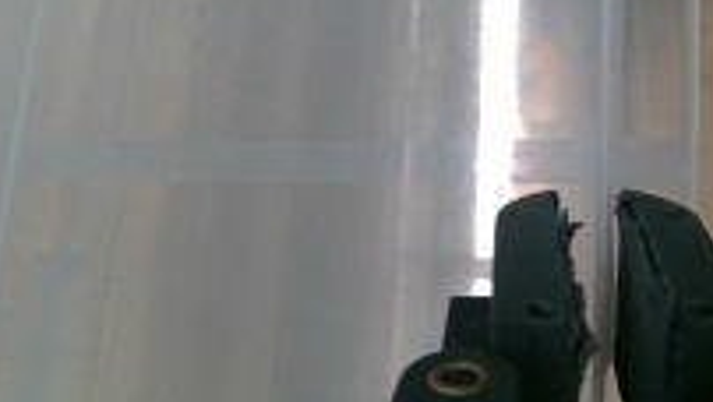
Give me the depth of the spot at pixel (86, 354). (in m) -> 0.281 m
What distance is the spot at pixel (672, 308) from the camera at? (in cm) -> 7.8 cm
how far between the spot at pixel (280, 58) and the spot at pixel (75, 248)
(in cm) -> 9.8 cm
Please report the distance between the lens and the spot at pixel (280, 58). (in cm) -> 25.7 cm
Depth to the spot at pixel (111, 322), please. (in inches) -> 11.0 in
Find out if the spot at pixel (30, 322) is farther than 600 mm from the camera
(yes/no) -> No
